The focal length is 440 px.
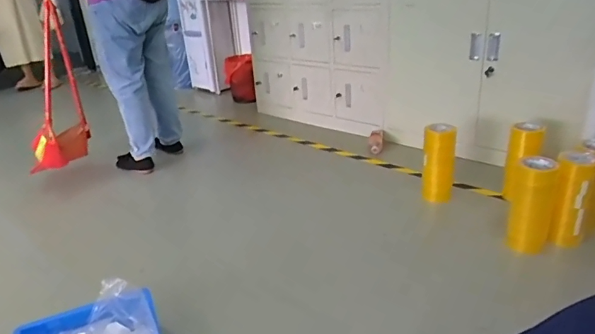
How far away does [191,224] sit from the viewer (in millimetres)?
2215

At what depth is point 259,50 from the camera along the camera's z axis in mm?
2660

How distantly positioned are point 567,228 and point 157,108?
70.03 inches

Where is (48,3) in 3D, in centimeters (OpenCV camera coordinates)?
(-103.7, -68.2, 182.2)

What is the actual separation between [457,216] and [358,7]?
1.018m

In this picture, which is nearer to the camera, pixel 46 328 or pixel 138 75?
pixel 46 328

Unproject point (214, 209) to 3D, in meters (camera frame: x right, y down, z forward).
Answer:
(-0.424, 0.216, 2.255)

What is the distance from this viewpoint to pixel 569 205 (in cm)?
121.0

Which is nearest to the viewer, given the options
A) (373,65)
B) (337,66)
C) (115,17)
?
(115,17)

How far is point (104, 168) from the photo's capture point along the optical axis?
2.058 metres

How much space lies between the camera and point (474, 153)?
5.957 feet

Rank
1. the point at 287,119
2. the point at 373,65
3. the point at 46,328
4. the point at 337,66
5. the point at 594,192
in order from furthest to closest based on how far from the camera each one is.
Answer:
the point at 287,119
the point at 337,66
the point at 373,65
the point at 594,192
the point at 46,328

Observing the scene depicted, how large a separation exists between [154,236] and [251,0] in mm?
1413

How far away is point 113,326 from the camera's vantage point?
3.433 feet

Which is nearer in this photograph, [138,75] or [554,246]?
[554,246]

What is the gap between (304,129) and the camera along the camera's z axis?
2.604 metres

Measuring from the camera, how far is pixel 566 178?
117.0 cm

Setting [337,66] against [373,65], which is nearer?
[373,65]

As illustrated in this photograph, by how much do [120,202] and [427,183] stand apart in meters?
1.403

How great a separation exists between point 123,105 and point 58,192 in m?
0.480

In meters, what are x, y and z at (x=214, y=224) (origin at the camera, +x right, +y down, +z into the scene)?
(-0.422, 0.292, 2.241)

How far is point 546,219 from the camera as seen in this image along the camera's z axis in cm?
122.9

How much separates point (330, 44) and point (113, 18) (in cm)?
102.5
